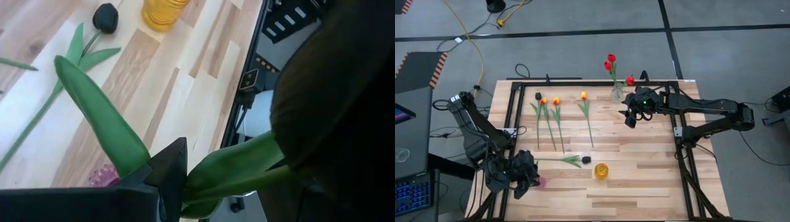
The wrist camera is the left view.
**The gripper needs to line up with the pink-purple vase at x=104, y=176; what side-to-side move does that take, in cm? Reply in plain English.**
With respect to the gripper tips, the lateral displacement of the pink-purple vase at x=104, y=176 is 14.7 cm left.

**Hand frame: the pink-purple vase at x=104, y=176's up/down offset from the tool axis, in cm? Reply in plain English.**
Looking through the wrist camera, the vertical separation between the gripper's forward line and the pink-purple vase at x=104, y=176 is 12.6 cm down.

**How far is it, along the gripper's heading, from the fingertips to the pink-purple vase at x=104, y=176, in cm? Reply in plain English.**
Along the tool axis, the pink-purple vase at x=104, y=176 sits beyond the tool tip by 13.8 cm.

